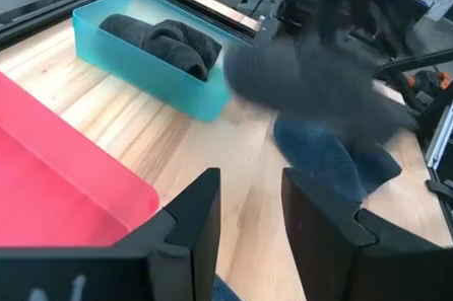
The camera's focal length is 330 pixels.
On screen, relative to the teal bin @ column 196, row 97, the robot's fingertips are lower.
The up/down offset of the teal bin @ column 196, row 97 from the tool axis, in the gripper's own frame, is 6 cm down.
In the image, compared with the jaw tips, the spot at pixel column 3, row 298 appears lower.
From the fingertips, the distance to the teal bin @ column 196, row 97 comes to 37 cm.
